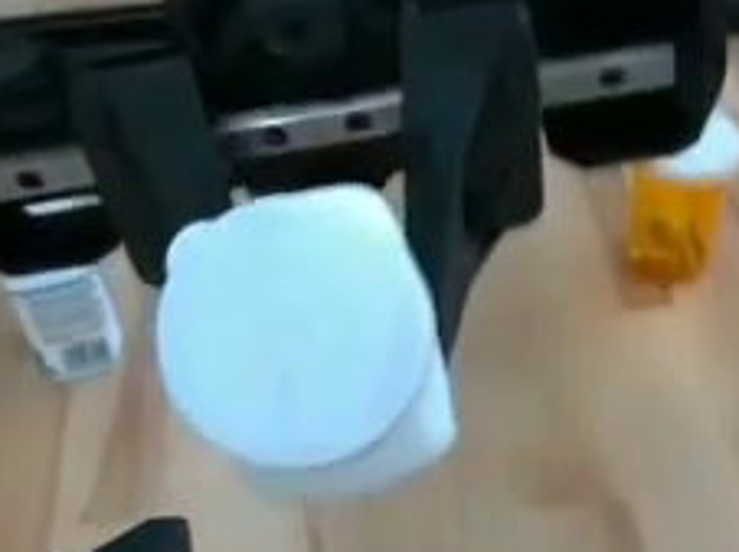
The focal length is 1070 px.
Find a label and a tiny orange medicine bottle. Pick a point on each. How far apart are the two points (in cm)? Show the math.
Label: pixel (60, 298), depth ~ 42.2 cm
Tiny orange medicine bottle: pixel (678, 184), depth ~ 43.8 cm
Difference across the image ~ 25.3 cm
Depth difference = 43.8 - 42.2 = 1.6 cm
Total distance = sqrt(difference across the image**2 + depth difference**2) = sqrt(25.3**2 + 1.6**2) = 25.4 cm
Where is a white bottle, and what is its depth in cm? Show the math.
Location: (299, 338)
Edges: (265, 197), (332, 496)
Span in pixels = sqrt((332 - 265)**2 + (496 - 197)**2) = 306 px
True span ~ 4.4 cm
Depth = focal length * true span / span in pixels = 1070 * 4.4 / 306 = 15.4 cm
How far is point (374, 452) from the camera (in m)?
0.151
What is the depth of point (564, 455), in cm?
41.6
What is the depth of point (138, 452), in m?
0.429
